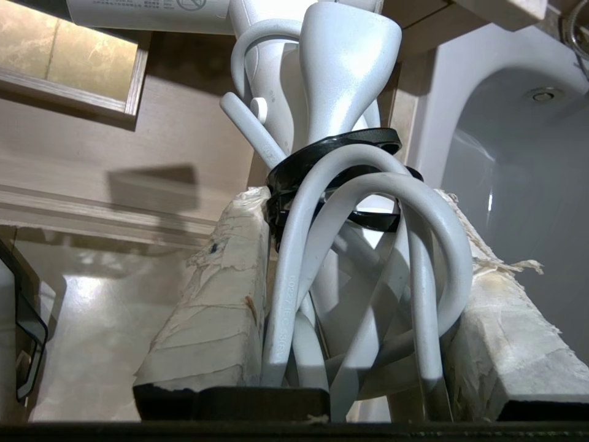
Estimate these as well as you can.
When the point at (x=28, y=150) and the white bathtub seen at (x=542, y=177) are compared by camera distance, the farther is the white bathtub seen at (x=542, y=177).
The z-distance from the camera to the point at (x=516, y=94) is 766 millimetres.
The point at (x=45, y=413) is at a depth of 908 millimetres.
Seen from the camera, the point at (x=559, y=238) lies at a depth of 925 millimetres.
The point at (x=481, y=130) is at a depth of 962 millimetres.
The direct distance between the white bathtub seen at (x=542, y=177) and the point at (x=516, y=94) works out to 299 millimetres.
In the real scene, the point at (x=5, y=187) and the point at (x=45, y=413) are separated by 571 millimetres, point to point.
